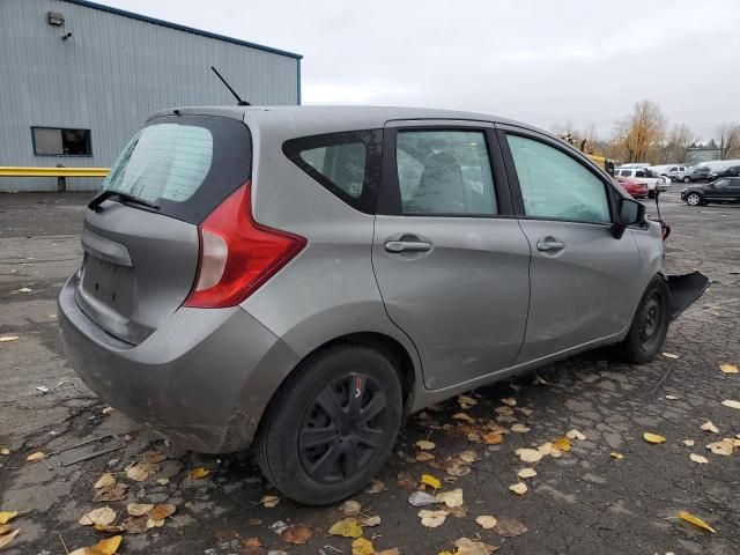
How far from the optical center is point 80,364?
8.52 feet

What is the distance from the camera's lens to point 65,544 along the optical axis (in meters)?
2.27

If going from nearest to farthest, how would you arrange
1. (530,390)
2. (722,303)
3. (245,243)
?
(245,243) < (530,390) < (722,303)

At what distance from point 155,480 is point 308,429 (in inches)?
35.2

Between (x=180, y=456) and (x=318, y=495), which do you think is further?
(x=180, y=456)

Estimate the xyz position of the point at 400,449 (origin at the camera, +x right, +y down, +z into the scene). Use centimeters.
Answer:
(16, 91, 305)

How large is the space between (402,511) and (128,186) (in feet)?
6.31

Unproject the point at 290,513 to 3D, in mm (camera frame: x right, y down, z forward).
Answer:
(-344, 1028, 2496)

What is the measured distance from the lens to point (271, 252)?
2.19 meters

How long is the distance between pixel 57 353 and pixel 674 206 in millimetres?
29202

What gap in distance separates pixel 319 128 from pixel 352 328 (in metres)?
0.86

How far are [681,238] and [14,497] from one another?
1456 cm

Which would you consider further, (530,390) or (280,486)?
(530,390)

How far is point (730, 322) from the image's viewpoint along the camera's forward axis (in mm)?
5594

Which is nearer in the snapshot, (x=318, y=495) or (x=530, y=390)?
(x=318, y=495)

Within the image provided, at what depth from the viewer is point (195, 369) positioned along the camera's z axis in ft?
6.92

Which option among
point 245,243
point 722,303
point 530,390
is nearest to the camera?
point 245,243

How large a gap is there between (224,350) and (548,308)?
6.38 ft

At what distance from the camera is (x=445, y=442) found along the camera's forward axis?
3.13 meters

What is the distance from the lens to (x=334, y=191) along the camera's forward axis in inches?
95.3

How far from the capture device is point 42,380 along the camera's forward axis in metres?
3.81

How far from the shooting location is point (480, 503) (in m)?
2.58

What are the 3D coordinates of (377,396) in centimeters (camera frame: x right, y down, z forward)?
(3, 53, 257)
